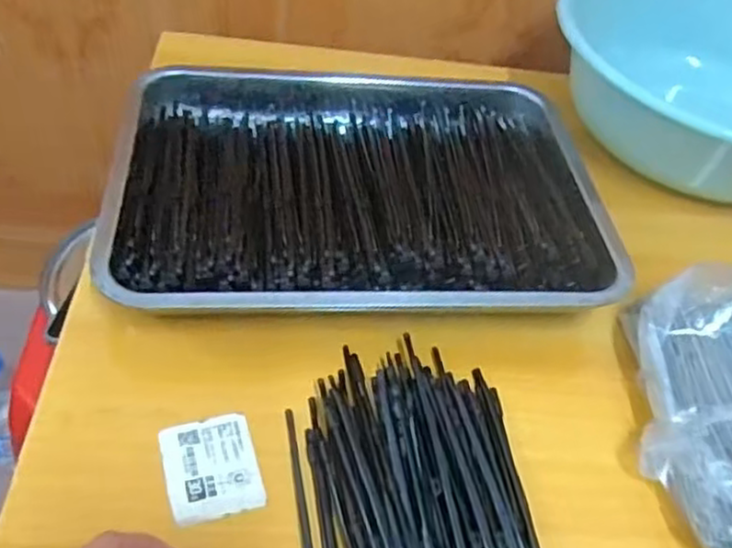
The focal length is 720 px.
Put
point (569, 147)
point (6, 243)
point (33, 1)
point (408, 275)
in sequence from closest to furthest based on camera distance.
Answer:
point (408, 275) → point (569, 147) → point (33, 1) → point (6, 243)

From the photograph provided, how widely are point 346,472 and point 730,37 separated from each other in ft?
1.755

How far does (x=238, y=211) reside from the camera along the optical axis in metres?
0.498

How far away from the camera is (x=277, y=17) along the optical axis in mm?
756

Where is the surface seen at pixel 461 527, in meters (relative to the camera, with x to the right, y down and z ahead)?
(0.049, 0.131, 0.371)

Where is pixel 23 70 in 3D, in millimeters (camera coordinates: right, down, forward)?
(-392, -233, 823)

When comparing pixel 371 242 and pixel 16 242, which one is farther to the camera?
pixel 16 242

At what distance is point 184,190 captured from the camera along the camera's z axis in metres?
0.506

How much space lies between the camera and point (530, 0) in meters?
0.738

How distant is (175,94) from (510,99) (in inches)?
11.01

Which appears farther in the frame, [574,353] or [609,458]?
[574,353]

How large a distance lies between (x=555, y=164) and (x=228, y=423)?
1.031ft

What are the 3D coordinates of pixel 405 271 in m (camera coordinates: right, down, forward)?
(0.026, -0.002, 0.481)

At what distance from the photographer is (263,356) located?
45.1 cm

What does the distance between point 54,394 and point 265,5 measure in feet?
1.605

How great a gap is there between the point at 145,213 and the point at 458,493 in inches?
10.74

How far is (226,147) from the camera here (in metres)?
0.549

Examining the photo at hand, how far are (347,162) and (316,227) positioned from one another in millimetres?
83

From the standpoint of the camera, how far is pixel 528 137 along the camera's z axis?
0.587 m

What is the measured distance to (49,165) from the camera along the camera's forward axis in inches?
36.54

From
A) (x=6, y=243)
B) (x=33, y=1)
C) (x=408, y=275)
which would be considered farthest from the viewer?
(x=6, y=243)

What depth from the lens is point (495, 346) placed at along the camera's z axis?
1.570ft

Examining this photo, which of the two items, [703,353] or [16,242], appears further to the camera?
[16,242]
